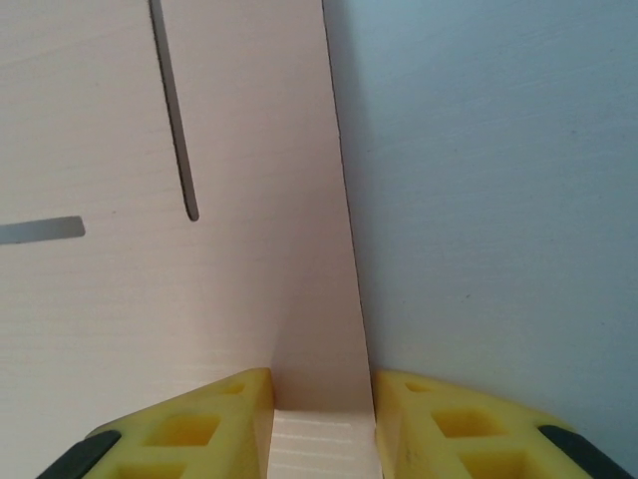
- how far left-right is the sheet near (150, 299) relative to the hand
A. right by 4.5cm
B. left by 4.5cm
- B
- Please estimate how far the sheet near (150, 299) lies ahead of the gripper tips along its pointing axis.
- 1.4cm.
